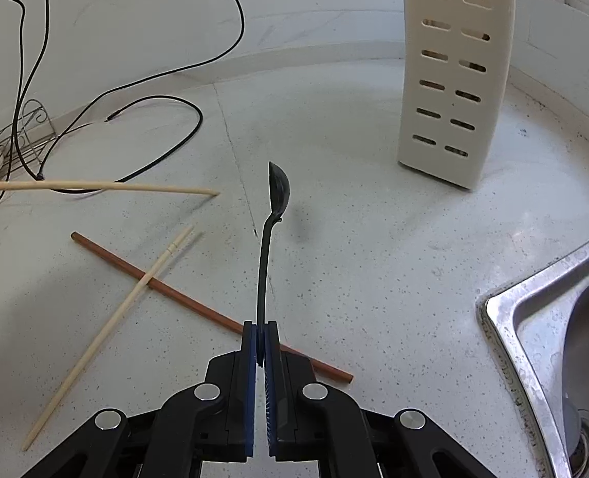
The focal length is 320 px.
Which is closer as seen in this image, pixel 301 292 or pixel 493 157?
pixel 301 292

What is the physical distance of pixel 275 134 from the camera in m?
0.317

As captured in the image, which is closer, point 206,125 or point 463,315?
point 463,315

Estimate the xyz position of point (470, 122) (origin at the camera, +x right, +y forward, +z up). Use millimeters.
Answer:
(132, 198, 87)

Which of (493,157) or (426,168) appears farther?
(493,157)

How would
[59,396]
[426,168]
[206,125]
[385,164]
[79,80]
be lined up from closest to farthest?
[59,396] < [426,168] < [385,164] < [206,125] < [79,80]

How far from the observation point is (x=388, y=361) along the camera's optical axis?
15.3cm

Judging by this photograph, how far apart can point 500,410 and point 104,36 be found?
618 mm

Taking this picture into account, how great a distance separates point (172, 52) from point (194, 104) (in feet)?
0.421

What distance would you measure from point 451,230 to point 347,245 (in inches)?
3.22

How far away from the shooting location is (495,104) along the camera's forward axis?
0.582 feet

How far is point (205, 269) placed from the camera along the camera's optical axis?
20.1 centimetres

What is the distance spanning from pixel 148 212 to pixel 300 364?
0.207m

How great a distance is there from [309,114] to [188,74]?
0.802ft

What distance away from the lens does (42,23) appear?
0.285 meters

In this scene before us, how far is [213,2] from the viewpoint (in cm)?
37.7

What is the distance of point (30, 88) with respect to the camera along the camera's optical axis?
1.140 ft

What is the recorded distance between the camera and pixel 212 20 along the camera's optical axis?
1.304 feet

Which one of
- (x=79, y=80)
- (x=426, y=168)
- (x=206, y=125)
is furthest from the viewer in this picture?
(x=79, y=80)

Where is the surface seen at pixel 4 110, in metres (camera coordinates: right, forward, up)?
(-0.502, 0.346, 0.244)

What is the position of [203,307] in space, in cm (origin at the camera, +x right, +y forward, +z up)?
(-5.3, 17.6, -4.0)

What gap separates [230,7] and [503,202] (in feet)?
1.495

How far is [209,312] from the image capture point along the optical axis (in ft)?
0.568
